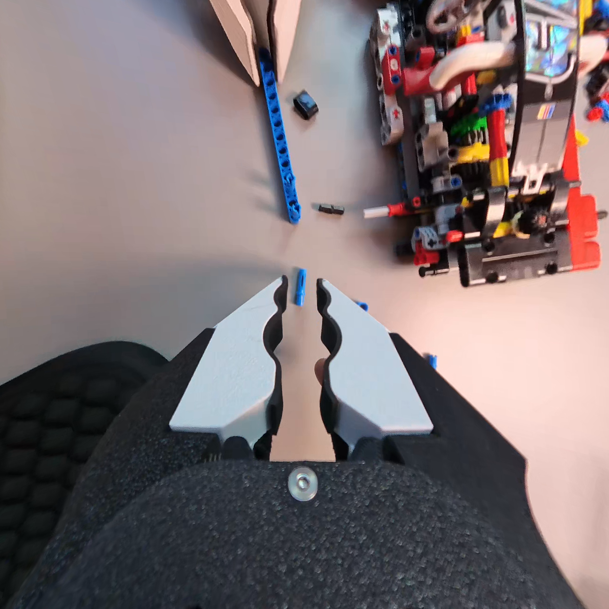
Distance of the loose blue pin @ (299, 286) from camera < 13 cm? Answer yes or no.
no
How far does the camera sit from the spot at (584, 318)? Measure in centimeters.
18.8 cm or so.
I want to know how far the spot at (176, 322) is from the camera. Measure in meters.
Roughly 0.162 m.
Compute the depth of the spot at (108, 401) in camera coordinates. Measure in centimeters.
14.1 cm or so.
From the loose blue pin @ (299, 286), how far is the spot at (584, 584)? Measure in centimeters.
~32.0 cm
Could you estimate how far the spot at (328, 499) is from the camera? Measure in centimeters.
4.7 cm.
